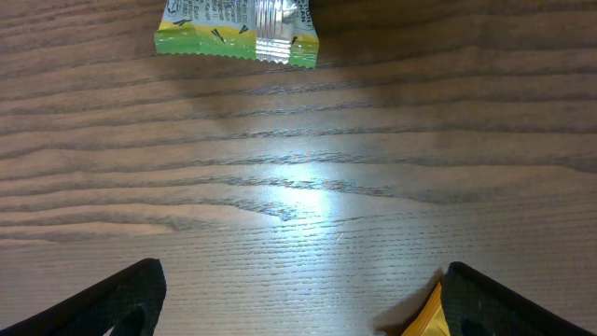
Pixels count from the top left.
Input: Pixel 413,166 — depth?
Output: 5 inches
Input: What distance separates pixel 250,46 from the camera?
Output: 4 inches
Input: What is the distance between the camera and pixel 392,59?
Output: 5 inches
